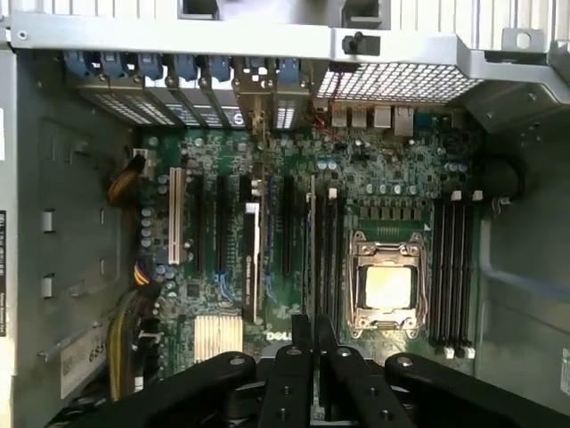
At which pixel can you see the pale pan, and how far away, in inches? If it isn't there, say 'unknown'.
unknown

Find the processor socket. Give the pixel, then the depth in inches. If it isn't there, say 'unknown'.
(385, 285), 12.9 inches

